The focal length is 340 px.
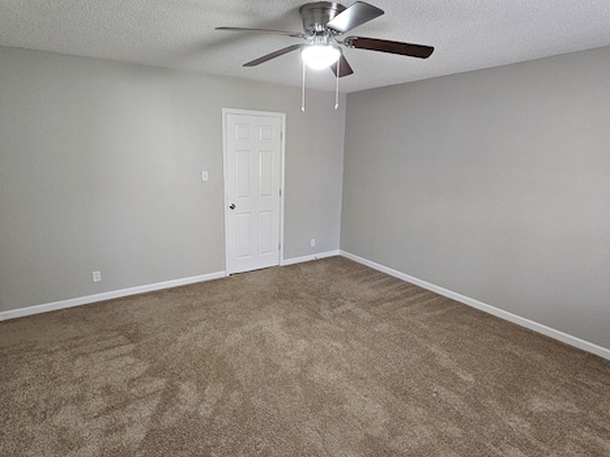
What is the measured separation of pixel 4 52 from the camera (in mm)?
2849

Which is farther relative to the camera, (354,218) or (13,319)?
(354,218)

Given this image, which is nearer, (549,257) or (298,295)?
(549,257)

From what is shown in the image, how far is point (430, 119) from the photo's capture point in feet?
12.9

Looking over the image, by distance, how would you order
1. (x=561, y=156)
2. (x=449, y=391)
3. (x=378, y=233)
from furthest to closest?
1. (x=378, y=233)
2. (x=561, y=156)
3. (x=449, y=391)

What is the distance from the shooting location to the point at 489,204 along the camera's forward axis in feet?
11.6

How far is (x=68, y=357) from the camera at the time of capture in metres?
2.66

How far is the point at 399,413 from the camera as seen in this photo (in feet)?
7.20

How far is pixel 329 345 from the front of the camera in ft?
9.65

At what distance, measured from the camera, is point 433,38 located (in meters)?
2.53

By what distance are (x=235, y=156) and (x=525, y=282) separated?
3.39 metres

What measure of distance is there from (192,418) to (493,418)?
188cm

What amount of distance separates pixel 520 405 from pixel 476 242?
5.75ft

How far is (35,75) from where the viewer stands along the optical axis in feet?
9.81

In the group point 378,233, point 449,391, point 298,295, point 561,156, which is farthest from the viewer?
point 378,233

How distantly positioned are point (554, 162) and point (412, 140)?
1518 millimetres

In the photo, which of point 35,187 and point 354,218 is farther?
point 354,218

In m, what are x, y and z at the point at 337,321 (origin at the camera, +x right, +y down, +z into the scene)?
(0.32, 0.91, 3.34)

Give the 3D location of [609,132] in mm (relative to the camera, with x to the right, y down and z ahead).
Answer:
(2353, -742, 2704)

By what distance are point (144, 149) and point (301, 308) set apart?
7.74 ft

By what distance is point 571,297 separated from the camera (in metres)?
3.01

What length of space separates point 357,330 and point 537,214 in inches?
77.2

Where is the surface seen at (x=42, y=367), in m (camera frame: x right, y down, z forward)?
(-1.97, 1.05, 2.53)
